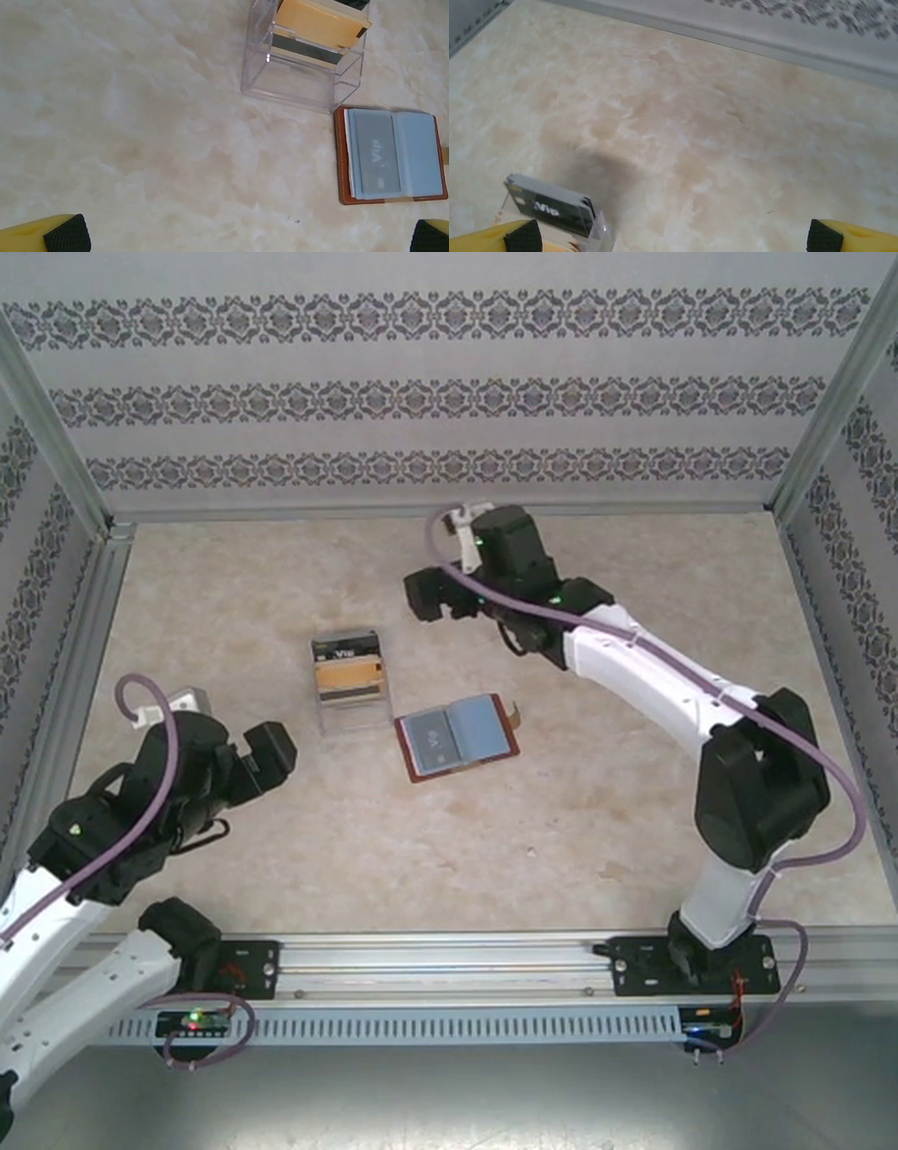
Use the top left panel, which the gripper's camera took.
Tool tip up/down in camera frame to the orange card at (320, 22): Up.
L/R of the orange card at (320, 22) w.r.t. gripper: Right.
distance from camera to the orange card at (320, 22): 0.302 m.
